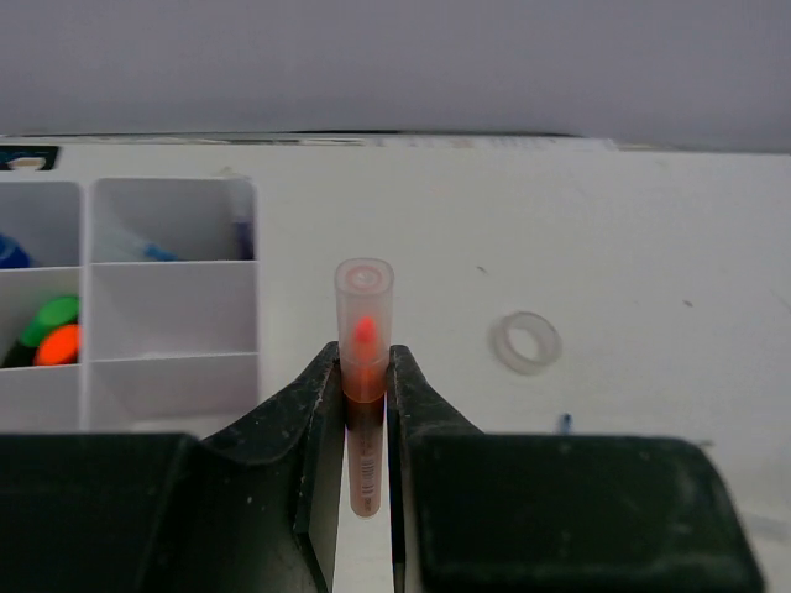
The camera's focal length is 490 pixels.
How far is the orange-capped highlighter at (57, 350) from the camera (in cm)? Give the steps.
Physical span ≈ 2.0 cm
Endpoints: (57, 328), (57, 365)
Span in pixels = 365 − 328 = 37 px
Depth = focal length × physical span ÷ span in pixels = 490 × 2.0 ÷ 37 = 26.5 cm
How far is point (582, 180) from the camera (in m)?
0.55
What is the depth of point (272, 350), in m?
0.38
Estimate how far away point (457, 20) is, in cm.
46.8
